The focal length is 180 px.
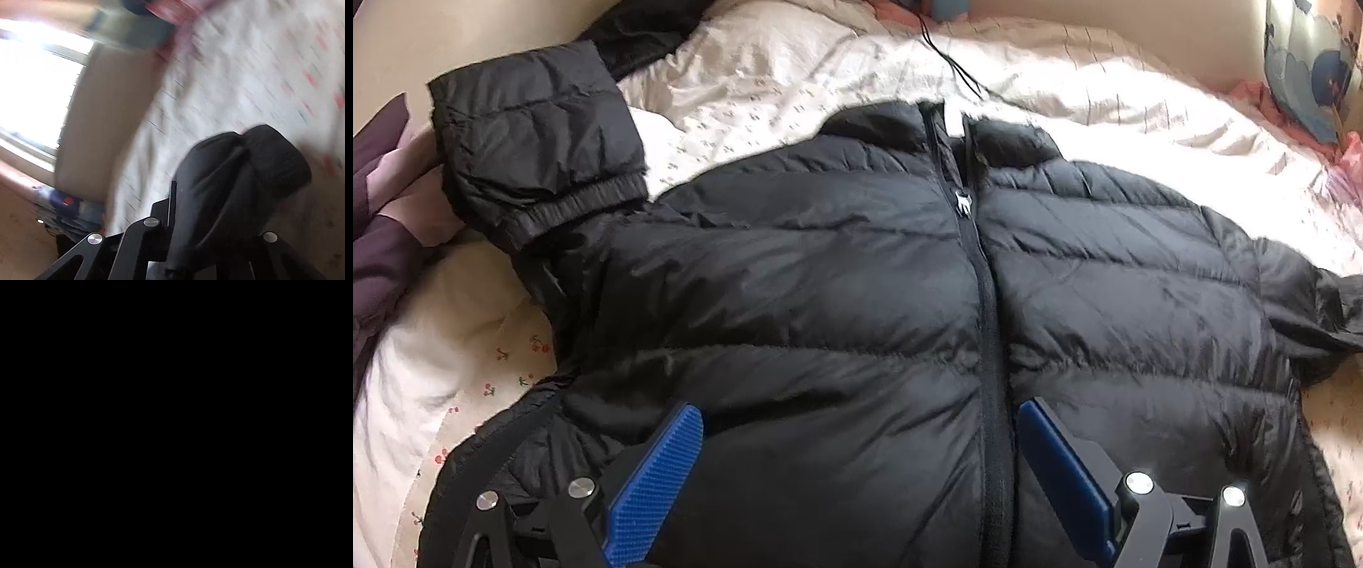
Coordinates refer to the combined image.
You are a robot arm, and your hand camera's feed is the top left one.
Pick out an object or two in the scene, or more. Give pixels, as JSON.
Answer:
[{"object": "cherry-print sheet", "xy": [325, 82]}]

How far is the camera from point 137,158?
60.5 cm

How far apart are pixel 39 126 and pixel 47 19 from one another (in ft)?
2.27

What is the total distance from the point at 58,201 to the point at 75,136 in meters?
0.41

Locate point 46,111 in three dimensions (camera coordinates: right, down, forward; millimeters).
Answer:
(-819, -189, 949)

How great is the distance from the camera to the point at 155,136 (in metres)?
0.54

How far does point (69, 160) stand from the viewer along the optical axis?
93.0 centimetres

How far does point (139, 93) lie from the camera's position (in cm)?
89.0

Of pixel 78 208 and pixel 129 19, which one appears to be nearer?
pixel 129 19

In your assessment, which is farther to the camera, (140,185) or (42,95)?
(42,95)

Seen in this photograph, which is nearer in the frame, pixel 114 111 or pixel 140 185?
pixel 140 185

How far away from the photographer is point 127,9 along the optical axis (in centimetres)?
63.5

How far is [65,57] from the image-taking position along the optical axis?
854 millimetres

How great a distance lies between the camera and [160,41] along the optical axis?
2.229 ft

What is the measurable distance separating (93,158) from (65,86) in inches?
18.81

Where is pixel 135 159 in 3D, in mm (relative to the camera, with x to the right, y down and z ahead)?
(-130, 67, 620)

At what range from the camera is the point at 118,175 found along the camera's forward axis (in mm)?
789

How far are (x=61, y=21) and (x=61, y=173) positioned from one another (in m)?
0.87
